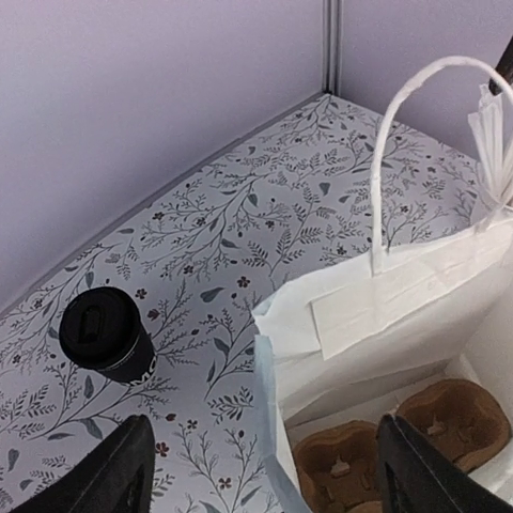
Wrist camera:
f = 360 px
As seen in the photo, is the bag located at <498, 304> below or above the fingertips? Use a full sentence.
In the photo, the bag located at <498, 304> is above the fingertips.

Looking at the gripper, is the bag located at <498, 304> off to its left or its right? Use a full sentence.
The bag located at <498, 304> is positioned to the gripper's right.

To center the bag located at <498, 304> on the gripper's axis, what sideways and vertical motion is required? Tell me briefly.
It's 21.3cm right and 7.8cm down.

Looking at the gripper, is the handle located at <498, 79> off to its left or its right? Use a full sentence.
The handle located at <498, 79> is positioned to the gripper's right.

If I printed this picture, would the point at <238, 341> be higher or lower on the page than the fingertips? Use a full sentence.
In the picture, the point at <238, 341> appears higher than the fingertips.

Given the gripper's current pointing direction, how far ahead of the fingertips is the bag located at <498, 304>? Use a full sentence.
Depth-wise, along the approach, the bag located at <498, 304> lies in front of the fingers by 17.4cm.

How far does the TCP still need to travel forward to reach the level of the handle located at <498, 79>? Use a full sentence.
Looking down the gripper's axis, the fingertips are behind the handle located at <498, 79> by 10.1cm.

